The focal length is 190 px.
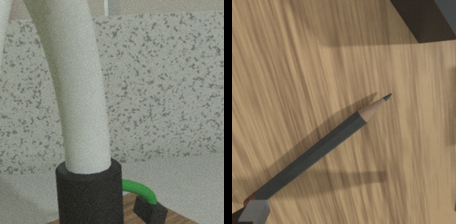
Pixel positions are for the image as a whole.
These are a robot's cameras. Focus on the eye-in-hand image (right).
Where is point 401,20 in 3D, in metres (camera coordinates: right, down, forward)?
(0.029, -0.047, 0.099)

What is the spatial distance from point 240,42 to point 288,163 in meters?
0.077

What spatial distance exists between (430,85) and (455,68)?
0.016 metres

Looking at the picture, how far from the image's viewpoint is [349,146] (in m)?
0.120

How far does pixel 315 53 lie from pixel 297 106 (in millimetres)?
32

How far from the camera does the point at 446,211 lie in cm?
13.8

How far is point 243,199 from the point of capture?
0.130 m

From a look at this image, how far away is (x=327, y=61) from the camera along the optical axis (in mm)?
103

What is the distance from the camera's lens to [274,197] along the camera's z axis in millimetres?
130

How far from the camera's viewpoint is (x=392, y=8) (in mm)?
97

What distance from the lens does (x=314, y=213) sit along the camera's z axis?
0.135m

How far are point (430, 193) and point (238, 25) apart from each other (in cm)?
15.7

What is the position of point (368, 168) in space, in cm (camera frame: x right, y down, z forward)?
(1.6, 3.7, 12.5)

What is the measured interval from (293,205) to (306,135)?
0.056 meters

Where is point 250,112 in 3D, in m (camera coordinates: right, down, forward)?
(-0.056, 0.000, 0.111)

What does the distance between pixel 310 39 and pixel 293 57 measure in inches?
0.53

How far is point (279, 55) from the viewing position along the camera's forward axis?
10.2 centimetres

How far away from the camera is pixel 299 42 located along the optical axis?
0.328 ft
